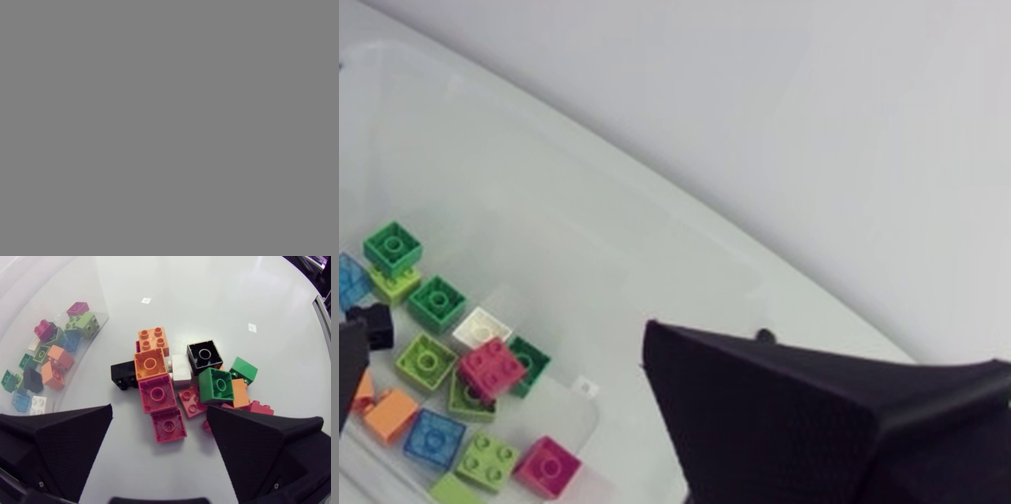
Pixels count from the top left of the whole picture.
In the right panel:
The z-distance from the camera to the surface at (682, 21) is 45.6 centimetres.
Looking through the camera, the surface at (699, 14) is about 44.8 centimetres away.
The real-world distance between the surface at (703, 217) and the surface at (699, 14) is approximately 21.3 centimetres.
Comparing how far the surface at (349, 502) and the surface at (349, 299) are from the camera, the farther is the surface at (349, 299).
